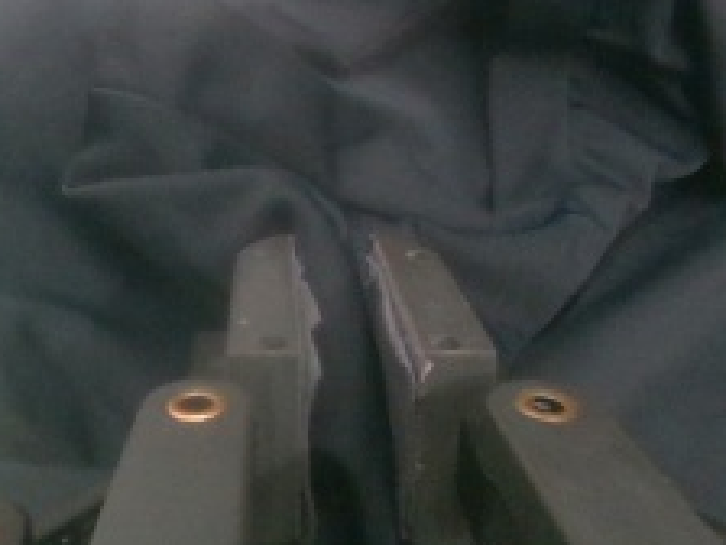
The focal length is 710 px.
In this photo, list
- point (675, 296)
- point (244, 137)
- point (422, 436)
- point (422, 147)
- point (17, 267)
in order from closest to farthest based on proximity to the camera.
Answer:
point (422, 436) → point (17, 267) → point (244, 137) → point (422, 147) → point (675, 296)

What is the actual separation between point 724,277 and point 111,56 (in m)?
0.16

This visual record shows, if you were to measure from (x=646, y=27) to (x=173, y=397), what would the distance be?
0.16 meters

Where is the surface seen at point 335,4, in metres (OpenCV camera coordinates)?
(-0.007, -0.061, 0.159)

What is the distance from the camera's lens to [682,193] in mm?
208

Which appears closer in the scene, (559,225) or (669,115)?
(559,225)

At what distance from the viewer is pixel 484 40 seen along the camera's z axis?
0.581 feet

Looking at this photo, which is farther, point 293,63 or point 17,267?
point 293,63

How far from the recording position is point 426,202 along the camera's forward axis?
152mm

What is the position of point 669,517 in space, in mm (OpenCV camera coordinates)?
(23, 19, 58)

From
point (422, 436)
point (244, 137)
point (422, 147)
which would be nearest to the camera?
point (422, 436)

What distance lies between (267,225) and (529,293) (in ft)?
0.23

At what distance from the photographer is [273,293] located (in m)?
0.09

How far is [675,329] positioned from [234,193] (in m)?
0.12

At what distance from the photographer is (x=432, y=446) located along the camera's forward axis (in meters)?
0.08

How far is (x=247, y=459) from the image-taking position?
0.06m

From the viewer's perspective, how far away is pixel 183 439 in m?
0.06

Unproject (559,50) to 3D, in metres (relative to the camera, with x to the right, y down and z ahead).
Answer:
(0.048, -0.055, 0.182)

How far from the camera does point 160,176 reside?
4.46 inches

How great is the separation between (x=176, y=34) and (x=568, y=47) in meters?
0.10

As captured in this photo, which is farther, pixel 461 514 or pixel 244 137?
pixel 244 137

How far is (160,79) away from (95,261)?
0.04m

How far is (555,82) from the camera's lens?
18.2 centimetres
